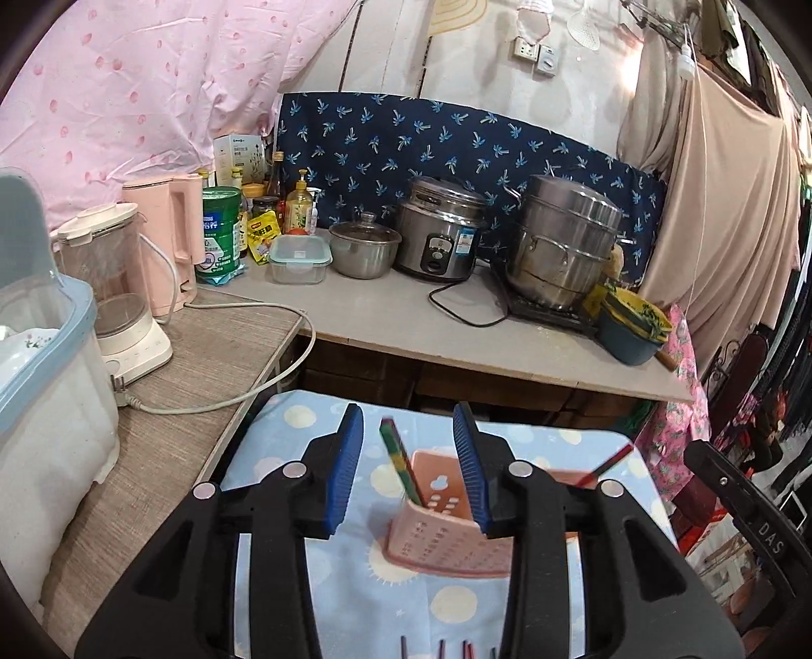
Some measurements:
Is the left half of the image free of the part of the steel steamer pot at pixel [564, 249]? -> yes
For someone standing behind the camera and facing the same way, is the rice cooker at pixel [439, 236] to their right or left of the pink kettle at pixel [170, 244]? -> right
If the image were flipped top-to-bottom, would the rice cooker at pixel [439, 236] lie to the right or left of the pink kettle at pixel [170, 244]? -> right
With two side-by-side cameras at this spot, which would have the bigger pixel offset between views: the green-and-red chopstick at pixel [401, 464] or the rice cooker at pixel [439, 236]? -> the green-and-red chopstick
